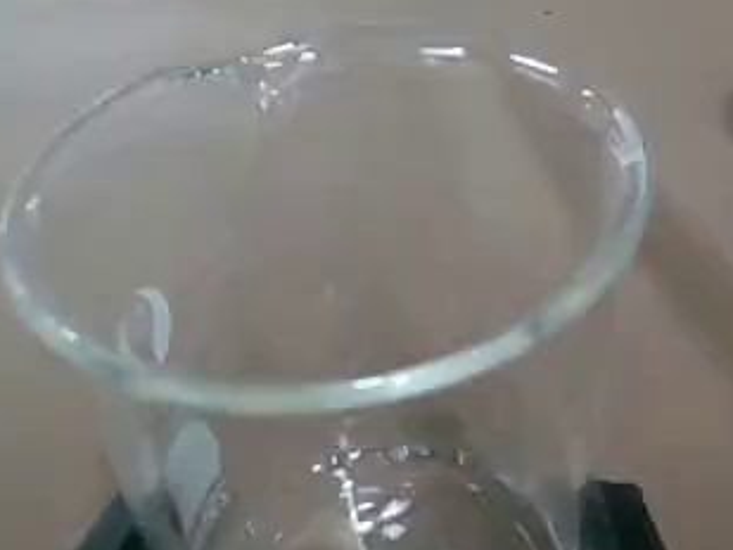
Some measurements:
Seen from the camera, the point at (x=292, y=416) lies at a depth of 11.3 cm.
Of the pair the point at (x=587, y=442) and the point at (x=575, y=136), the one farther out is the point at (x=587, y=442).
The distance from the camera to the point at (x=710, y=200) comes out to 26.1 cm.
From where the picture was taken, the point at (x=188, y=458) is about 16.7 cm away.
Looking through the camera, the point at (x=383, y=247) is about 19.0 cm away.
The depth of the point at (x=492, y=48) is 34.9 cm.
